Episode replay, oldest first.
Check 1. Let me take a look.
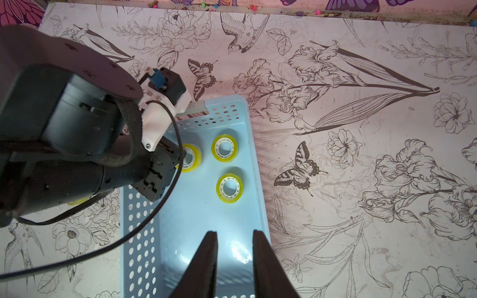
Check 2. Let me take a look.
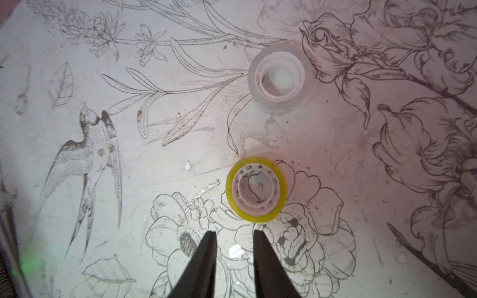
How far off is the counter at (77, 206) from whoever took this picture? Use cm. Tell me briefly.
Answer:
It's about 17.1 centimeters away.
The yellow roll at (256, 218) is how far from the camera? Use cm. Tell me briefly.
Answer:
Roughly 12.2 centimeters.
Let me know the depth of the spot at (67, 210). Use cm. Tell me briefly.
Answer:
About 17.3 centimeters.
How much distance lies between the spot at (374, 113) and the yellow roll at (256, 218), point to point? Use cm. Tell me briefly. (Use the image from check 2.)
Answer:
~11.5 centimeters
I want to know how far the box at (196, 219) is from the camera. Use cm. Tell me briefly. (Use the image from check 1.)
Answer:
Maybe 31.2 centimeters.
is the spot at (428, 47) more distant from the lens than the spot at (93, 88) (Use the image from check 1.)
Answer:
yes
